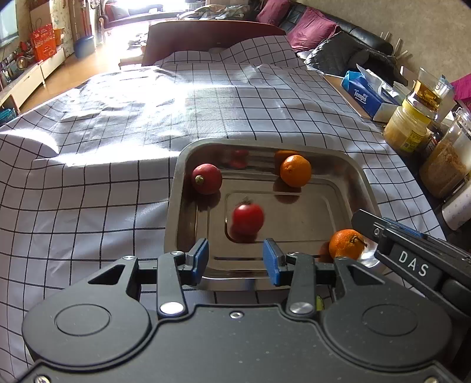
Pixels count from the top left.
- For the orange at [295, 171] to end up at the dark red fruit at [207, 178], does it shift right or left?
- Left
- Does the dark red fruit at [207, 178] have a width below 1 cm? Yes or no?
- No
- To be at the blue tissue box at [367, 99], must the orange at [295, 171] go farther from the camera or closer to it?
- Farther
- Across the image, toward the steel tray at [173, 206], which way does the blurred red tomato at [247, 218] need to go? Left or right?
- Left
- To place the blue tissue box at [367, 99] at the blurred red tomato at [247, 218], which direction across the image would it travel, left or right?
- Left
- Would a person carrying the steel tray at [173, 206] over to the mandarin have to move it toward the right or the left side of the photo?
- Right
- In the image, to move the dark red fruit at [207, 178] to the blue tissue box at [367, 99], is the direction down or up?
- Up
